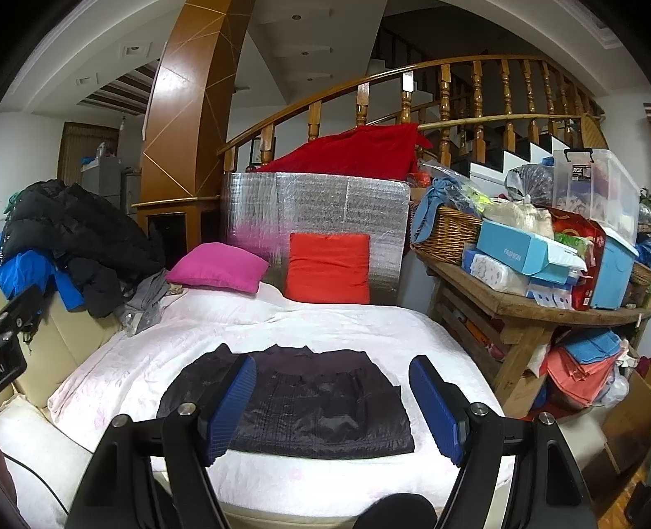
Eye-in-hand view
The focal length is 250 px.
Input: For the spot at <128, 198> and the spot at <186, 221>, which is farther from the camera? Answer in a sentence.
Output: My answer is the spot at <128, 198>.
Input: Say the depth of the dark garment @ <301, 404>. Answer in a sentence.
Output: That's 43.3 cm.
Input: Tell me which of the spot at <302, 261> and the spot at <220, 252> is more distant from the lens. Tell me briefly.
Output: Probably the spot at <302, 261>.
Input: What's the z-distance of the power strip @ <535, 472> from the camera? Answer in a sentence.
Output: This image doesn't seem to have a power strip in it.
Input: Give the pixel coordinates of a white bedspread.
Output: <260, 323>
